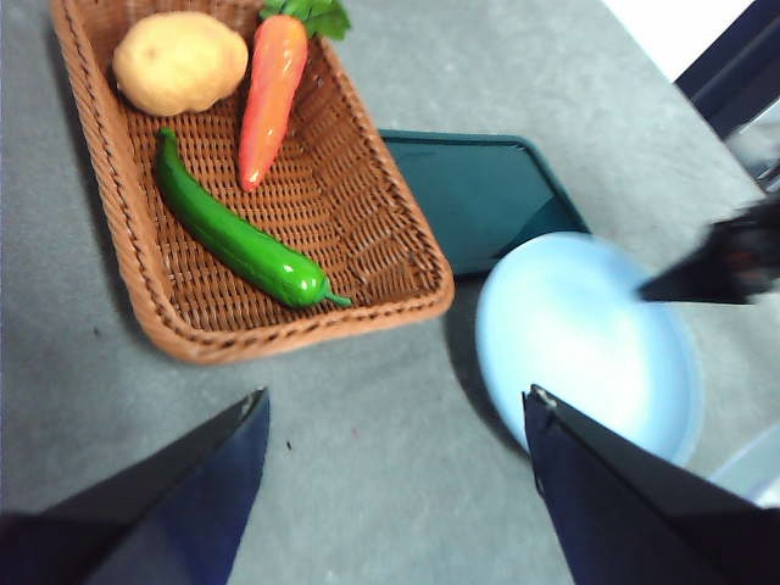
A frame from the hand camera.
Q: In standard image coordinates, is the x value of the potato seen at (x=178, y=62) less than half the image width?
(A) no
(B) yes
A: B
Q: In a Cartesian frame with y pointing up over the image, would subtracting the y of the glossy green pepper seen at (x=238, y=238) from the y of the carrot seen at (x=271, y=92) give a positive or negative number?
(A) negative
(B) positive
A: B
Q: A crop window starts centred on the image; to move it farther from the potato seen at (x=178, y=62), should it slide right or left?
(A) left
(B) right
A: B
